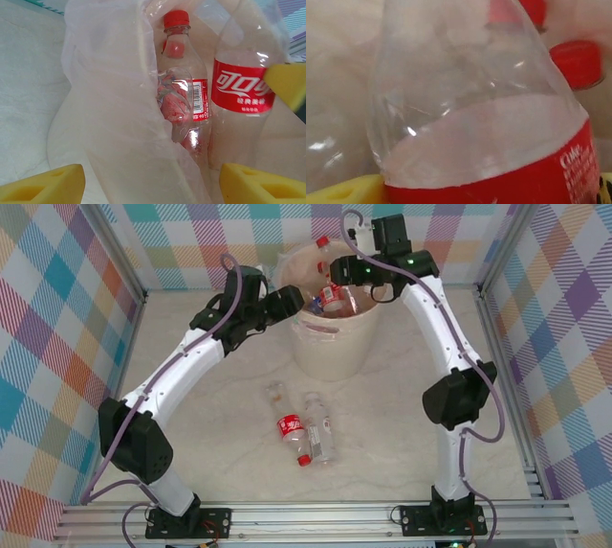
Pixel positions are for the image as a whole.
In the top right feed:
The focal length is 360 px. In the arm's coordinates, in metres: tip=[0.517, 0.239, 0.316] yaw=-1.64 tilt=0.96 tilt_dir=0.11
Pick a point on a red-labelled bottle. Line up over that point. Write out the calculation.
Red-labelled bottle: pixel (473, 102)
Going straight down, the gripper lands at: (491, 193)
Error right in the picture ≈ 0.001 m
Error up in the picture ≈ 0.018 m
Picture right, in the arm's axes = (cos(yaw), sin(yaw)) = (cos(-1.64), sin(-1.64)) = (-0.069, -0.998)
Picture up, in the arm's axes = (-sin(yaw), cos(yaw)) = (0.998, -0.069)
Move = error right × picture right + error up × picture up = 0.001 × (-0.069, -0.998) + 0.018 × (0.998, -0.069) = (0.018, -0.002) m
New position = tip + move = (0.517, 0.239) + (0.018, -0.002) = (0.535, 0.237) m
Length of the move = √(0.018² + (-0.002)²) = 0.018 m
Lined up before the move (within 0.02 m)? 0.018 < 0.02, so yes
